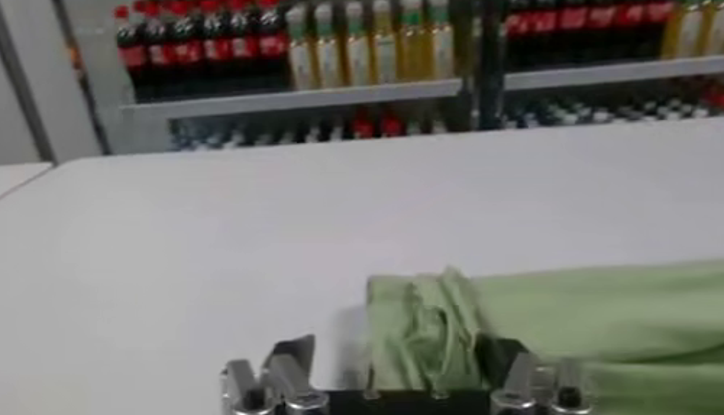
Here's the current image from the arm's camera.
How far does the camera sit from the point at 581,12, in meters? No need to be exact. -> Somewhere near 1.20 m.
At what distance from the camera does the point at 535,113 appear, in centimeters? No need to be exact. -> Close to 142 cm.
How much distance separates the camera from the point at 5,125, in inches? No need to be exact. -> It's roughly 75 in from the lens.
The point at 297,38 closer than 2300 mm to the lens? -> Yep.
